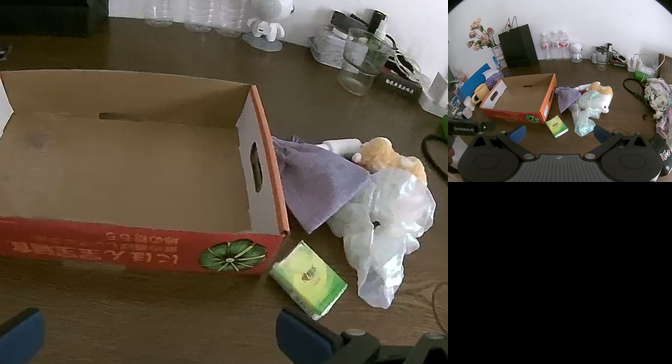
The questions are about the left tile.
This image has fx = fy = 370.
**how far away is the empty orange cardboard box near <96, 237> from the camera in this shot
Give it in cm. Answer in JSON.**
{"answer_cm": 28.2}

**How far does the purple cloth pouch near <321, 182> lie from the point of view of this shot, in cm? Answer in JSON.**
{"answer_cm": 39.2}

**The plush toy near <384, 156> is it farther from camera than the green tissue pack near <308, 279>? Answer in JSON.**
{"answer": true}

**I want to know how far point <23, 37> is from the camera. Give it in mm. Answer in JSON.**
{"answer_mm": 613}

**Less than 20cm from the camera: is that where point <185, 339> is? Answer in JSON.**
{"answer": false}

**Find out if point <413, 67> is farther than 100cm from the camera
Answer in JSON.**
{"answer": false}

